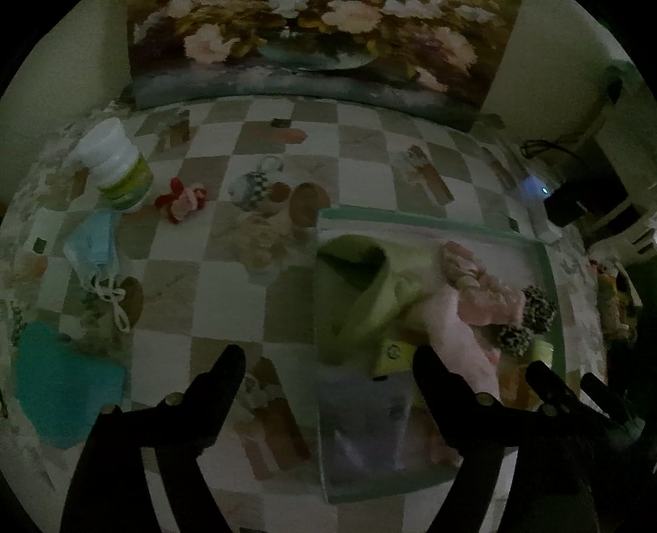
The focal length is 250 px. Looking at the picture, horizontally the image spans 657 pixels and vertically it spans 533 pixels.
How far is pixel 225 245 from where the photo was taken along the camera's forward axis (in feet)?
0.704

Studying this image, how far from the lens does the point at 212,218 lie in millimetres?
222

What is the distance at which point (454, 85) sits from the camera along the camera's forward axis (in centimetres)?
27.0

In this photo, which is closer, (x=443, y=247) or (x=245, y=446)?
(x=245, y=446)

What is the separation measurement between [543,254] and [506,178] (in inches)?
6.04

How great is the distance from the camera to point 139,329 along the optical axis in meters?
0.178

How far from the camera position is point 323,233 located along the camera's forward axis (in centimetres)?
22.3

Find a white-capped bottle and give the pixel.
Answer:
[115, 164]

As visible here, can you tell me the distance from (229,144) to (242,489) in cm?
35.8

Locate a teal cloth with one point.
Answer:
(62, 390)

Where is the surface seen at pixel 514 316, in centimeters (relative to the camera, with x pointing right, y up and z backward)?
(16.5, -3.0, -17.7)

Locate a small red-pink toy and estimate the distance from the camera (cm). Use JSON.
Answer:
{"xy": [181, 199], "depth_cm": 19.5}

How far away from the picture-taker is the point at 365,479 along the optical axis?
161 mm

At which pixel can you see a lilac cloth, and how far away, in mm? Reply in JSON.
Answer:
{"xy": [361, 418], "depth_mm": 149}

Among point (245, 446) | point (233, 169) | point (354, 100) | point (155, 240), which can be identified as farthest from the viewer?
point (354, 100)

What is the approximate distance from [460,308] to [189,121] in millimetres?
405

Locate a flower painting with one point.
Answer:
[304, 45]

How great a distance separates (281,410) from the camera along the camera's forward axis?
178mm

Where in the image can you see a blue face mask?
(95,246)

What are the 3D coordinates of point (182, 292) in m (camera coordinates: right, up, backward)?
(-0.127, -0.010, -0.196)

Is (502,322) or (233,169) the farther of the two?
(233,169)

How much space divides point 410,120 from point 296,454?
443 millimetres

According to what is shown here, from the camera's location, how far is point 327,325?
199 millimetres
